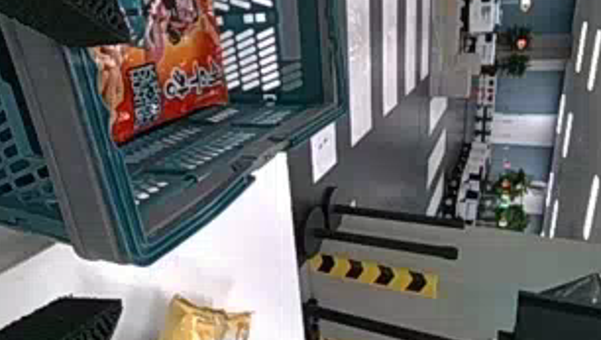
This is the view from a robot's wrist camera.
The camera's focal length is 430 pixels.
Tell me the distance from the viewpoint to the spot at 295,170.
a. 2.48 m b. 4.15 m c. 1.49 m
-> a.
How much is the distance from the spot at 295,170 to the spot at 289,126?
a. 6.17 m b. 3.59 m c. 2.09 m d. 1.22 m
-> c.
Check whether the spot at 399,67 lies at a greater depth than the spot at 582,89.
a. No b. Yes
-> a.
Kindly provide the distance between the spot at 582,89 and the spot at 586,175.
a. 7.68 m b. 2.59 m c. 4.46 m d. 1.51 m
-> b.
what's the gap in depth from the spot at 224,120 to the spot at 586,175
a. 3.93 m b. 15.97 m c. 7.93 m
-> c.
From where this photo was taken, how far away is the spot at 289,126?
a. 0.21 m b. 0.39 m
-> b.
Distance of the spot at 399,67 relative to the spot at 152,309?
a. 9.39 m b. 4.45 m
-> b.
